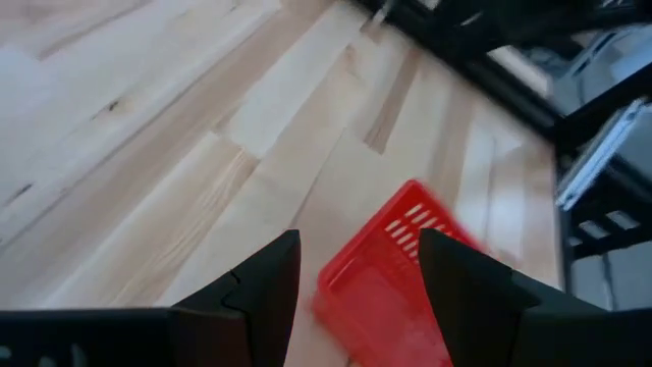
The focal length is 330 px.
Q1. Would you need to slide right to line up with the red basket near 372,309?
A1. yes

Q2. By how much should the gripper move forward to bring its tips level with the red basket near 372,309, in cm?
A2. 9.5 cm

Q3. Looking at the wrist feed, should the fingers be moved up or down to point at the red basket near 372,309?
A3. down

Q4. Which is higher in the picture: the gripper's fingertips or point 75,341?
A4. the gripper's fingertips

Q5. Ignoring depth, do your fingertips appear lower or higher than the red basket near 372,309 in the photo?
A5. higher

